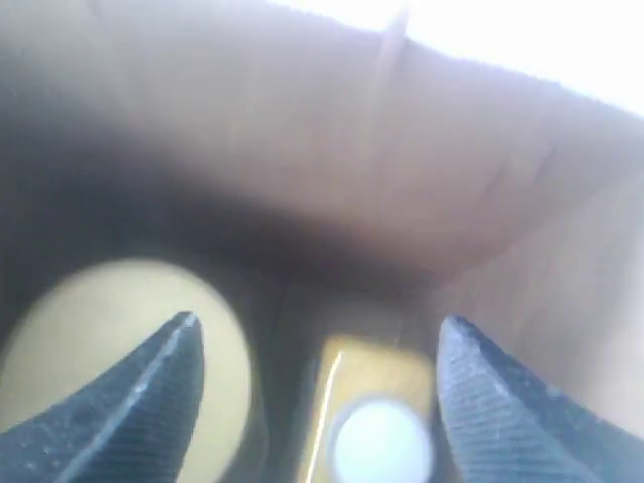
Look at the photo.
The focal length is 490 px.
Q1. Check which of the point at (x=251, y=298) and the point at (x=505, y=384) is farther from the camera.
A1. the point at (x=251, y=298)

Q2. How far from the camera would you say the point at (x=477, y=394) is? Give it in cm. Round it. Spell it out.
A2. nine centimetres

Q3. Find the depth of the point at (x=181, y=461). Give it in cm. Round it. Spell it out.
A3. eleven centimetres

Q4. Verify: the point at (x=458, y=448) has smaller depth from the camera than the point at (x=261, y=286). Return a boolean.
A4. true

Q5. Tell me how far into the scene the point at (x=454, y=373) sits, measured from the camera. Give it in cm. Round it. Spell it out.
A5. eleven centimetres

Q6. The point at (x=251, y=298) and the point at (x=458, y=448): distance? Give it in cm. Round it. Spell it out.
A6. twenty-five centimetres

